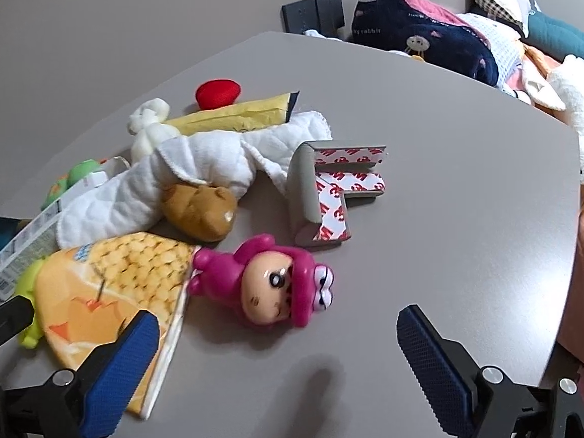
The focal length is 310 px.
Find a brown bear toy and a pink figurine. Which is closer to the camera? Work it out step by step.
Brown bear toy: pixel (200, 210), depth ≈ 16.7 cm
Pink figurine: pixel (276, 285), depth ≈ 13.0 cm
Compare the depths: 13.0 < 16.7
Closer to the camera: pink figurine
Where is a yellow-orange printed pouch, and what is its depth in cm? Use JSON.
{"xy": [115, 290], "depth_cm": 14.6}
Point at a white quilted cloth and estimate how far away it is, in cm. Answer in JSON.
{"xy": [175, 174], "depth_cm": 17.6}
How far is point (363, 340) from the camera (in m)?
0.141
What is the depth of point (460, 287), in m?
0.146
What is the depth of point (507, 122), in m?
0.226
